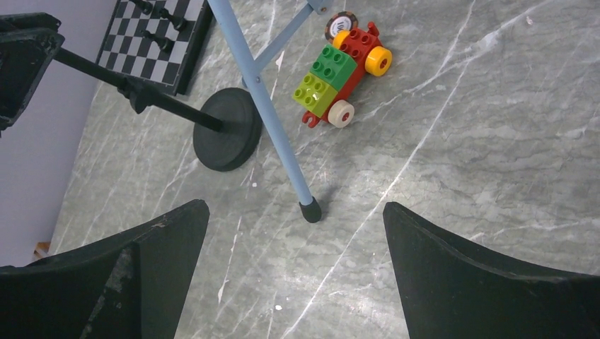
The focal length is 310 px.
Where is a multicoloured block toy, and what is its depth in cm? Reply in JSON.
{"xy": [355, 56], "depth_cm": 29.9}
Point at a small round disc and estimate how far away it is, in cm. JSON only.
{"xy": [223, 148], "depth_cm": 39.5}
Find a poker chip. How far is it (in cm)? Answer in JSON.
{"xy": [344, 21], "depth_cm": 34.9}
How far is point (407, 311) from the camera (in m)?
0.114
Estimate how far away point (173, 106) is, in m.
0.333
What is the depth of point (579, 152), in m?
0.223
